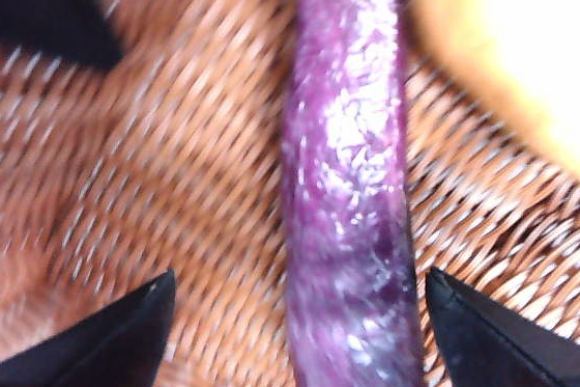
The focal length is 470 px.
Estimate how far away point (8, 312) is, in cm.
14.5
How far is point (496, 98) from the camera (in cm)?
10.7
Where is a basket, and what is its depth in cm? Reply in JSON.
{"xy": [120, 176], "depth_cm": 14.2}
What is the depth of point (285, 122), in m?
0.11
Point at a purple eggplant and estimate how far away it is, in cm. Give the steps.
Location: (350, 294)
Endpoints: (282, 187), (405, 182)
Apparent span = sqrt((405 - 282)^2 + (187 - 182)^2) = 123 px
Physical span ≈ 2.7 cm
Distance from the camera = focal length * physical span / apparent span = 470 * 2.7 / 123 = 10.3 cm
